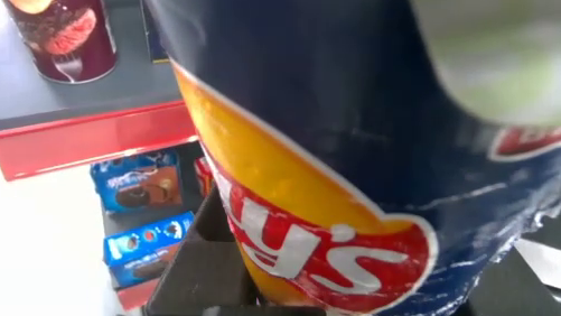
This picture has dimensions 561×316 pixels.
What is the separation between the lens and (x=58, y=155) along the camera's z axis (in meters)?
0.289

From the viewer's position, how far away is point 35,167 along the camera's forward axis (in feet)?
0.956

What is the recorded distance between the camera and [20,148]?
0.282 metres

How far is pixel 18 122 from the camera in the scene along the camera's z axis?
27.8cm

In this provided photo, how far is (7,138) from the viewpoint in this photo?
0.277 metres

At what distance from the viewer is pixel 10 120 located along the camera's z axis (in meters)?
0.276
